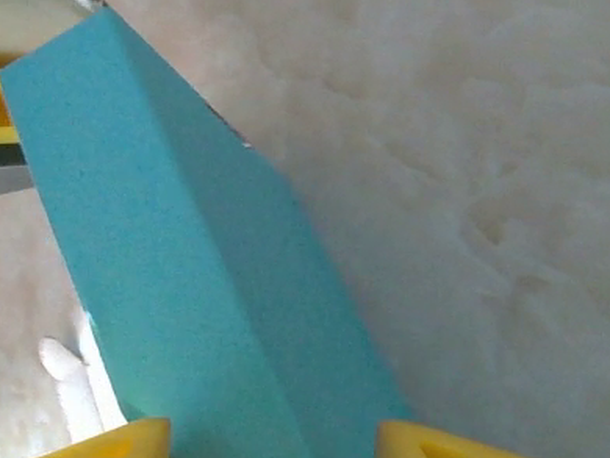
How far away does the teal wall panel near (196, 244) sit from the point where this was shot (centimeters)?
10.3 cm
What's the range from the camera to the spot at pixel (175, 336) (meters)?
0.100 m
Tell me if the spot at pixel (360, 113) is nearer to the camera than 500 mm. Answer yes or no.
Yes
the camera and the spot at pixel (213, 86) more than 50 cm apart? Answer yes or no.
No
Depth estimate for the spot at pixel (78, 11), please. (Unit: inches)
6.3 in
